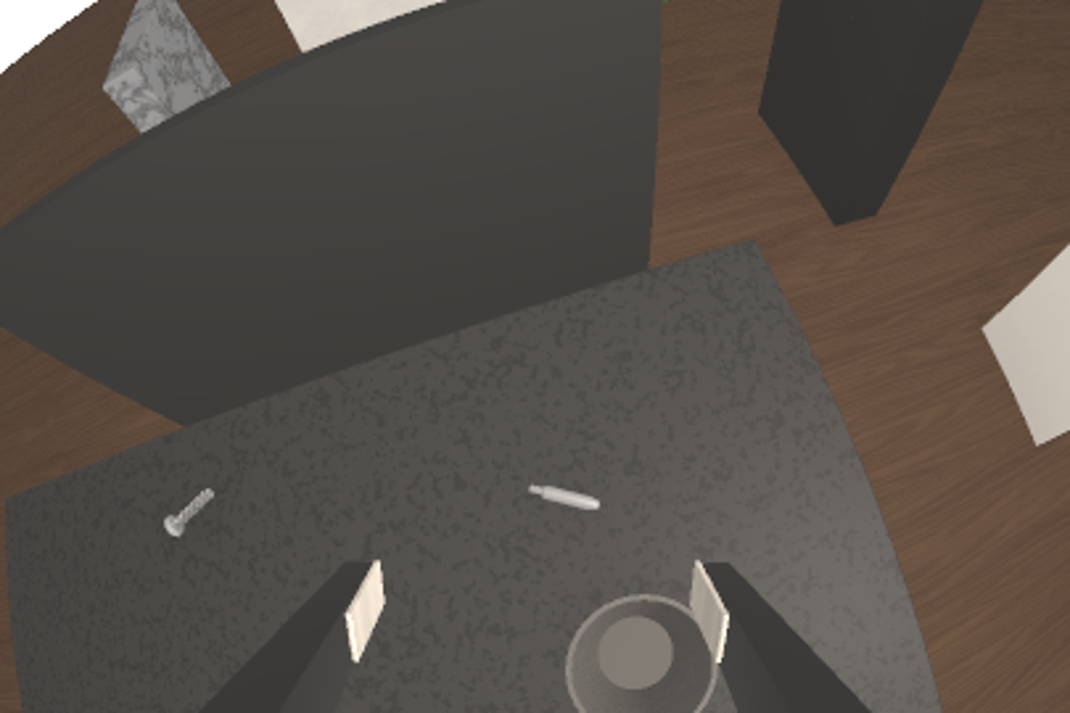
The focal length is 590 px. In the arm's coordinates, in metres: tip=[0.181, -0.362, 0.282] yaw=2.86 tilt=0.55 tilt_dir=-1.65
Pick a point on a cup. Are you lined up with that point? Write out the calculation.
Cup: at (640, 666)
Spot straight below the gripper: (588, 593)
Offset right in the image ≈ 0.036 m
Offset up in the image ≈ -0.052 m
Image right, in the arm's axes = (cos(yaw), sin(yaw)) = (cos(2.86), sin(2.86)) = (-0.961, 0.278)
Image up, in the arm's axes = (-sin(yaw), cos(yaw)) = (-0.278, -0.961)
Move = offset right · image right + offset up · image up = 0.036 · (-0.961, 0.278) + (-0.052) · (-0.278, -0.961) = (-0.020, 0.060) m
Target = tip + move = (0.181, -0.362) + (-0.020, 0.060) = (0.161, -0.302) m
Distance to move = √((-0.020)² + 0.060²) = 0.063 m
Lined up (within 0.02 m)? 0.063 ≥ 0.02, so no
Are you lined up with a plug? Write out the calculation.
Plug: at (566, 497)
Spot straight below the gripper: (588, 593)
Offset right in the image ≈ -0.014 m
Offset up in the image ≈ 0.068 m
Image right, in the arm's axes = (cos(yaw), sin(yaw)) = (cos(2.86), sin(2.86)) = (-0.961, 0.278)
Image up, in the arm's axes = (-sin(yaw), cos(yaw)) = (-0.278, -0.961)
Move = offset right · image right + offset up · image up = -0.014 · (-0.961, 0.278) + 0.068 · (-0.278, -0.961) = (-0.005, -0.069) m
Target = tip + move = (0.181, -0.362) + (-0.005, -0.069) = (0.176, -0.431) m
Distance to move = √((-0.005)² + (-0.069)²) = 0.069 m
Lined up (within 0.02 m)? 0.069 ≥ 0.02, so no
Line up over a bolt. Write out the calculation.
Bolt: at (186, 513)
Spot straight below the gripper: (588, 593)
Offset right in the image ≈ -0.337 m
Offset up in the image ≈ 0.047 m
Image right, in the arm's axes = (cos(yaw), sin(yaw)) = (cos(2.86), sin(2.86)) = (-0.961, 0.278)
Image up, in the arm's axes = (-sin(yaw), cos(yaw)) = (-0.278, -0.961)
Move = offset right · image right + offset up · image up = -0.337 · (-0.961, 0.278) + 0.047 · (-0.278, -0.961) = (0.311, -0.139) m
Target = tip + move = (0.181, -0.362) + (0.311, -0.139) = (0.492, -0.501) m
Distance to move = √(0.311² + (-0.139)²) = 0.341 m
Lined up to begin with (within 0.02 m)? 0.341 ≥ 0.02, so no
